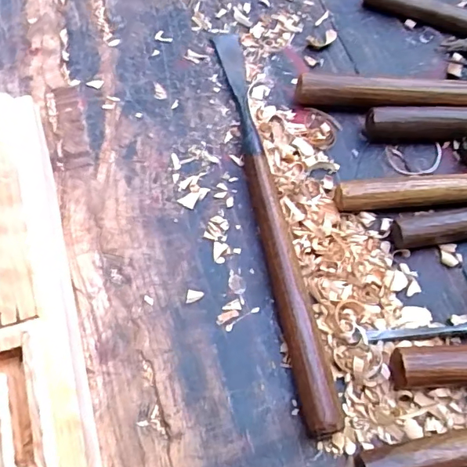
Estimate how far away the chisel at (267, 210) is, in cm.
27.8
